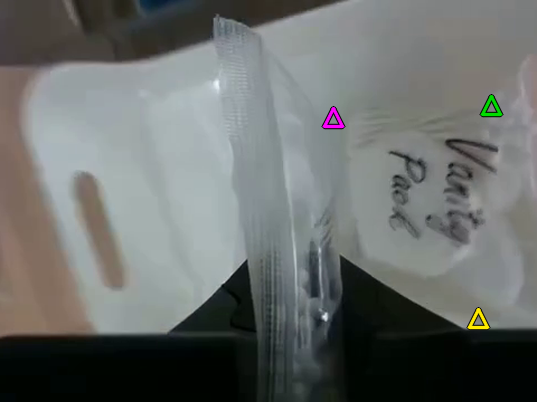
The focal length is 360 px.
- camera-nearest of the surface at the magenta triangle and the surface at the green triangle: The surface at the green triangle
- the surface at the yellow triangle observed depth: 15.0 centimetres
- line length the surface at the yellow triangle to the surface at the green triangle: 8.6 centimetres
